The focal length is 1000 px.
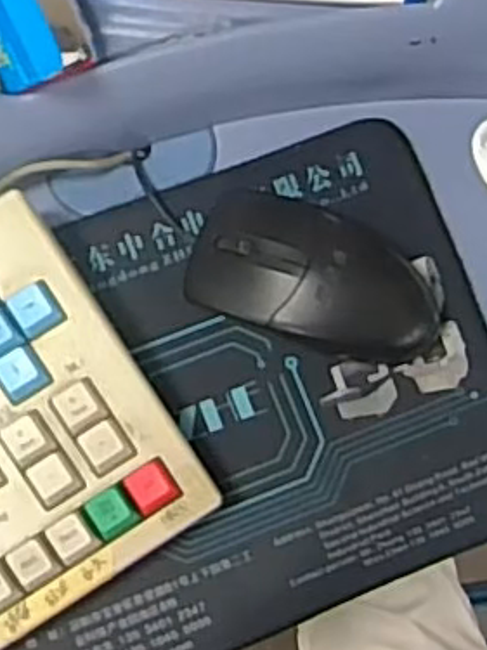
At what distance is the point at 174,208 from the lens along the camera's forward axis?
465mm

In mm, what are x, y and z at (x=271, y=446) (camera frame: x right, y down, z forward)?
(12, 54, 443)

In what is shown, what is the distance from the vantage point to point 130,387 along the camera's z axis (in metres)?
0.425

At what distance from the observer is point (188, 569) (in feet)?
1.421

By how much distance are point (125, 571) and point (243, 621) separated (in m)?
0.057

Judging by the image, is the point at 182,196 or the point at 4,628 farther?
the point at 182,196

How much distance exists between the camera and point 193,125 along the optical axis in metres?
0.478

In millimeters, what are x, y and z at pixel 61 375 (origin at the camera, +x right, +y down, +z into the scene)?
(-74, 21, 423)

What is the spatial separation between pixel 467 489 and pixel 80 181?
224 millimetres

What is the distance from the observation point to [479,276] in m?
0.459

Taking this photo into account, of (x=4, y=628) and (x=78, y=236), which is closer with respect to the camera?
(x=4, y=628)

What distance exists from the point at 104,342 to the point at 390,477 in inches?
5.35

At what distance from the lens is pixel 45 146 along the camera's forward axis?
18.05 inches

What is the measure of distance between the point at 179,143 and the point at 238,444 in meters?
0.144

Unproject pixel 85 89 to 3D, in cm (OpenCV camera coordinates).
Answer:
(-6.5, -9.8, 44.3)

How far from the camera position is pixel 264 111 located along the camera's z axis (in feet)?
1.560

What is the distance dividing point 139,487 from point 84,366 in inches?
2.17

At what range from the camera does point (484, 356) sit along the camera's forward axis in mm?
446

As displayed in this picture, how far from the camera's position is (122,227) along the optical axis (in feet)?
1.523

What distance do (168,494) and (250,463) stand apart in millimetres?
43

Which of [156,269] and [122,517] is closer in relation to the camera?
[122,517]
